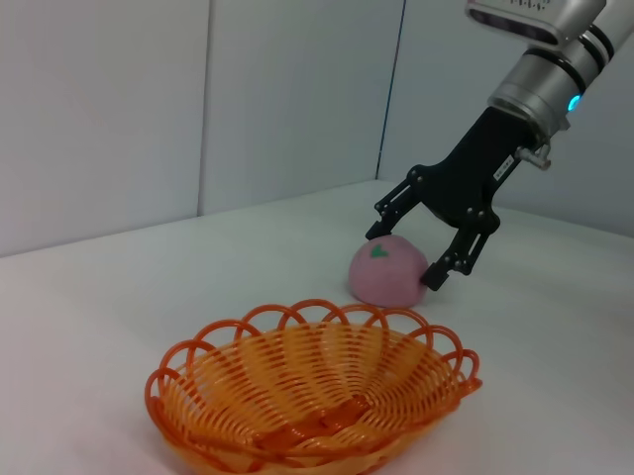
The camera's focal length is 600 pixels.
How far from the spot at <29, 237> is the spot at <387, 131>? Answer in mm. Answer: 563 millimetres
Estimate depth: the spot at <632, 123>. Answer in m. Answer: 0.748 metres
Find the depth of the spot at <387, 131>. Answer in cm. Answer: 90.7 centimetres
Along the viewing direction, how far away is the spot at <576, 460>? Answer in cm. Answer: 30.7 centimetres
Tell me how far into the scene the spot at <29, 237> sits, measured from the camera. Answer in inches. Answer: 19.3 inches
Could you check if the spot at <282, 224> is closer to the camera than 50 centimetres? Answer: nope
